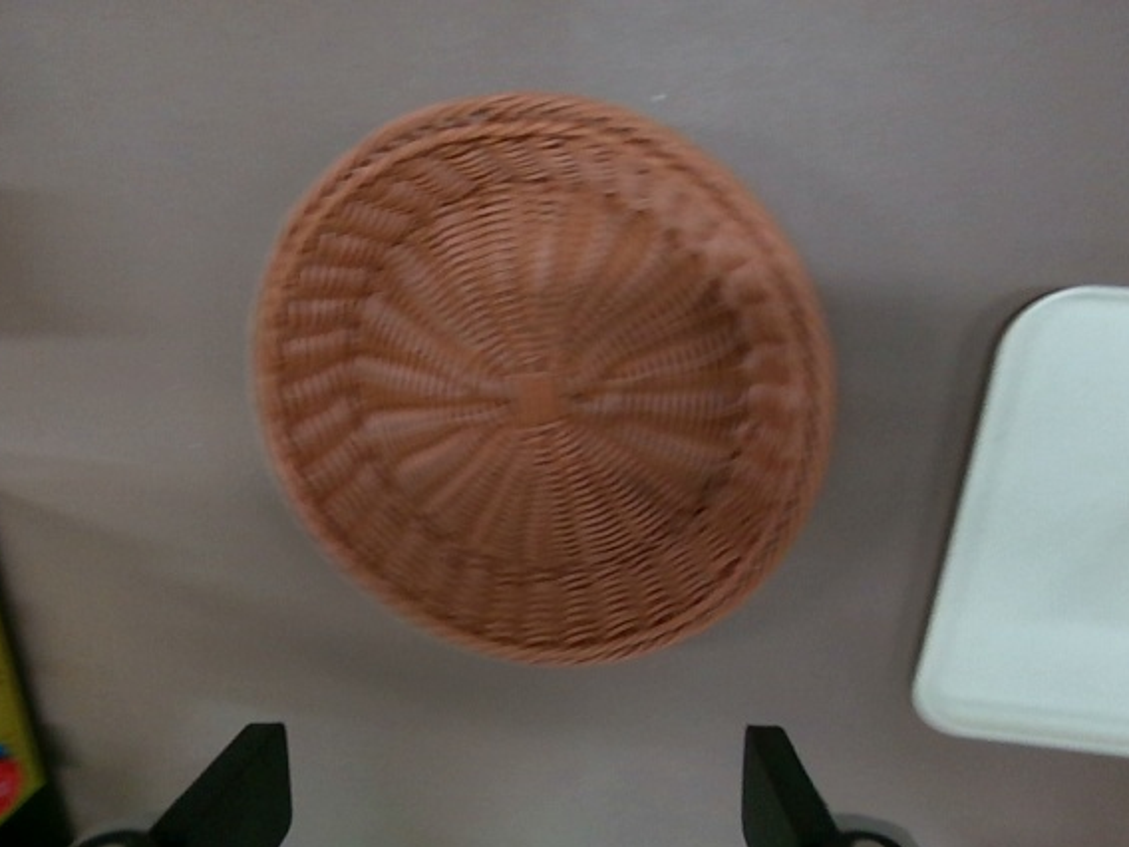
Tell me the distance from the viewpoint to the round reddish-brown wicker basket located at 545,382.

0.423 metres

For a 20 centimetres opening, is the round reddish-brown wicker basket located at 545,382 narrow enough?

no

